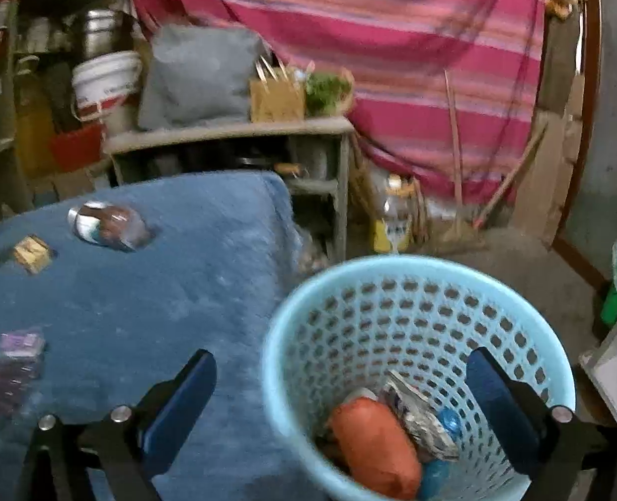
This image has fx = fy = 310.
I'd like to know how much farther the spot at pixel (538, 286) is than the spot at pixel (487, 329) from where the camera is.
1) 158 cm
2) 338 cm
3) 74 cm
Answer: 3
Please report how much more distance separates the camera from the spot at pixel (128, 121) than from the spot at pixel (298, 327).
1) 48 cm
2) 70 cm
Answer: 2
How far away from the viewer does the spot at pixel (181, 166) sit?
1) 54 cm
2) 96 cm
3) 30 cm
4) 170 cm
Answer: 2
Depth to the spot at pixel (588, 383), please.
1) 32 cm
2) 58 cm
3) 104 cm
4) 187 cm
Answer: 2
